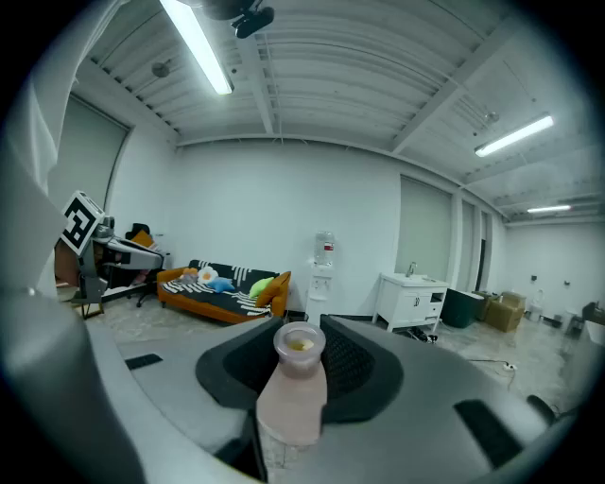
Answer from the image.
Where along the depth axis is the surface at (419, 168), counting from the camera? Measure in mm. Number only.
2123
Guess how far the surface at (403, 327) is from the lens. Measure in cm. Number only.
162.5
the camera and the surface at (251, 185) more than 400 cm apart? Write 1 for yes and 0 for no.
0
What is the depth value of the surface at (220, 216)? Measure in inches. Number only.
79.5
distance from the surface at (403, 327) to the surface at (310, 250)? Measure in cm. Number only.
178.8
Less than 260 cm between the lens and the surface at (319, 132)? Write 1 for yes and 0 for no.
1
